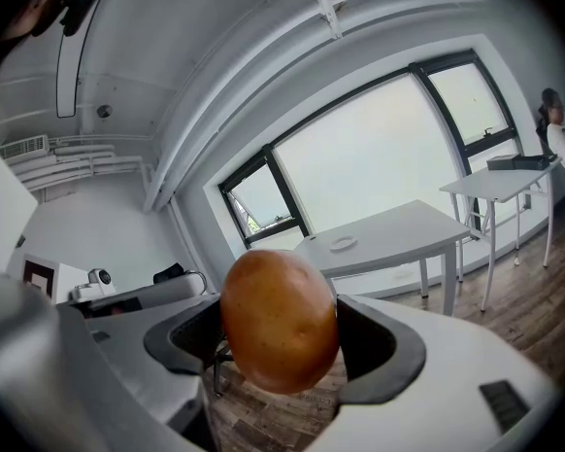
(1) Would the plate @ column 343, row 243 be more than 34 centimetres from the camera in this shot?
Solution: Yes.
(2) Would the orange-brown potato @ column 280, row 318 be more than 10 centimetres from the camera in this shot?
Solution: No.
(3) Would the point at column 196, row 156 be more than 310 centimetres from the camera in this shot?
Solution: No.
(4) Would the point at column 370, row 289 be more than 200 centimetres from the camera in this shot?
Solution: No.
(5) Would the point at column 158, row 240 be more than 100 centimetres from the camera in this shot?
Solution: Yes.
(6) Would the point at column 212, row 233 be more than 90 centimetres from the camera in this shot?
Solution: Yes.
